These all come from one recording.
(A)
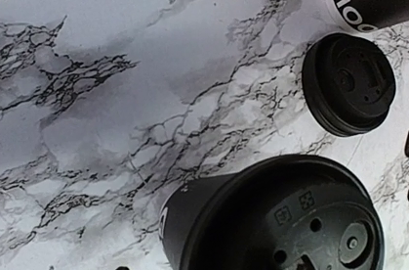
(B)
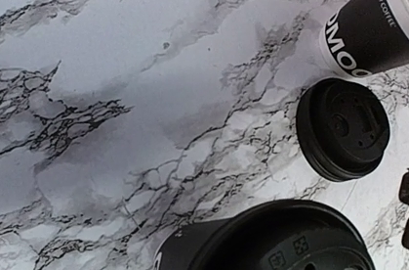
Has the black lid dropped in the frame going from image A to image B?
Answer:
Yes
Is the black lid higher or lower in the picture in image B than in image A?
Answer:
Lower
